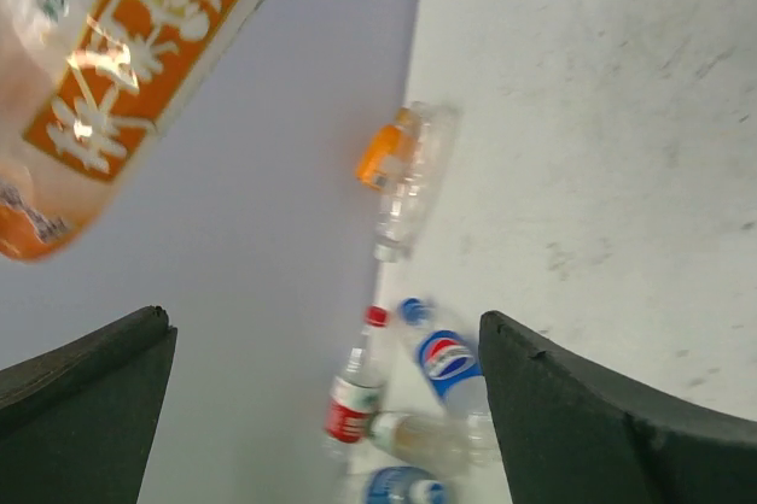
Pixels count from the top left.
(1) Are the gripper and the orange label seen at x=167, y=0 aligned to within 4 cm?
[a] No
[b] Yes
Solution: [a] No
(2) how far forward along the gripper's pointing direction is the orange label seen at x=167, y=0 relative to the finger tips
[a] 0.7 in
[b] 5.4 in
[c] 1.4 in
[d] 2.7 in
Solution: [a] 0.7 in
